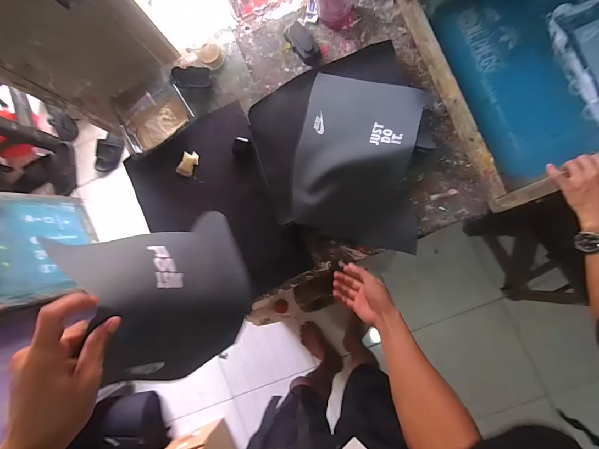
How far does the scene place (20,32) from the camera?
25.70 inches

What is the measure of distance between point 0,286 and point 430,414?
1331 mm

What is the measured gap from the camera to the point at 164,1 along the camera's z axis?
1517 millimetres

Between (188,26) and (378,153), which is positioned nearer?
(378,153)

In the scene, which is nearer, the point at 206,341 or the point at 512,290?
the point at 206,341

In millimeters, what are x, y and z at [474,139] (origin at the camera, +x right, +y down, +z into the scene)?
(371, -180, 670)

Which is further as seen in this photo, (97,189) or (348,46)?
(97,189)

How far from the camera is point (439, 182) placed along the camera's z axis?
28.19 inches

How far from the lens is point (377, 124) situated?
704mm

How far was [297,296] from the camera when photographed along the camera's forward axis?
1.013 m

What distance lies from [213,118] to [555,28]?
790mm

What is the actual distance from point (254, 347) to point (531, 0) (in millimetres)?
1369

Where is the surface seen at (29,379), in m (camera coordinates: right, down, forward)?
(-0.220, 0.126, 0.258)

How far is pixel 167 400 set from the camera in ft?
4.351

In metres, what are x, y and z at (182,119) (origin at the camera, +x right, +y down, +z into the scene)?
(-0.284, -0.253, 0.765)

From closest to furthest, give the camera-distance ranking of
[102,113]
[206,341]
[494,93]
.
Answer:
[206,341]
[494,93]
[102,113]

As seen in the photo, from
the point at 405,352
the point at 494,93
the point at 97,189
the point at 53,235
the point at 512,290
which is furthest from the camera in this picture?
the point at 97,189

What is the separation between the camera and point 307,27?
0.766 meters

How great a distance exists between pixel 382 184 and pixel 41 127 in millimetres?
1605

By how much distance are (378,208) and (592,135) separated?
469mm

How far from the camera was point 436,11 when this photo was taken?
717 mm

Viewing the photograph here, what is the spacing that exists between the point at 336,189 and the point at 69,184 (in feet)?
4.758

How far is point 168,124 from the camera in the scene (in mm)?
772
